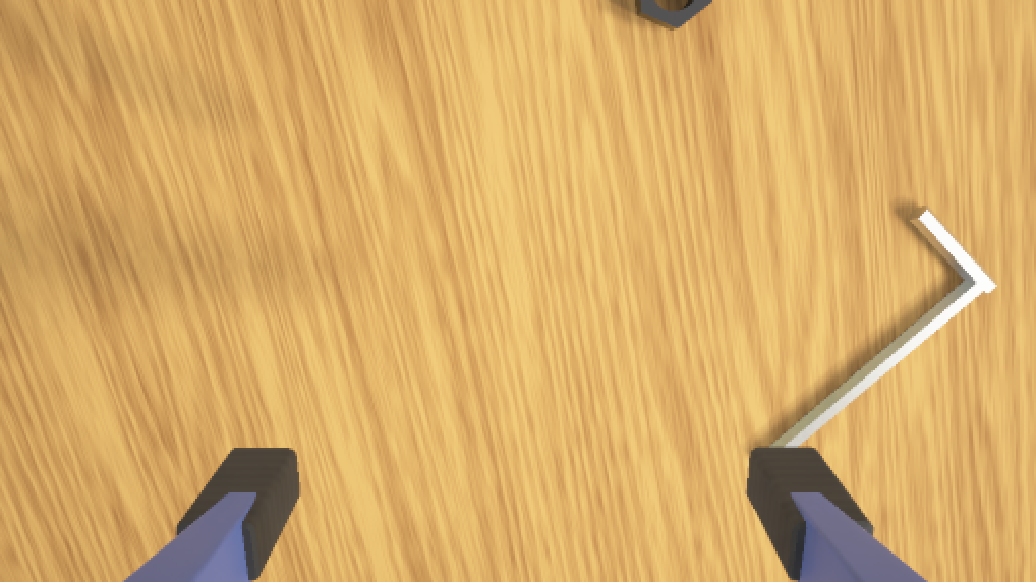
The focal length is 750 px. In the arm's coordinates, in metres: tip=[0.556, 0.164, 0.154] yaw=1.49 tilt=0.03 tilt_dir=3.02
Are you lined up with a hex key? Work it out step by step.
Hex key: pixel (910, 336)
Spot straight below the gripper: (521, 308)
Offset right in the picture: about 0.102 m
Offset up in the picture: about -0.007 m
Picture right, in the arm's axes = (cos(yaw), sin(yaw)) = (cos(1.49), sin(1.49)) = (0.081, 0.997)
Picture up, in the arm's axes = (-sin(yaw), cos(yaw)) = (-0.997, 0.081)
Move = offset right * picture right + offset up * picture up = 0.102 * (0.081, 0.997) + (-0.007) * (-0.997, 0.081) = (0.015, 0.101) m
Target = tip + move = (0.556, 0.164) + (0.015, 0.101) = (0.571, 0.265) m
Distance to move = sqrt(0.015^2 + 0.101^2) = 0.102 m
Lined up (within 0.02 m)? 0.102 >= 0.02, so no
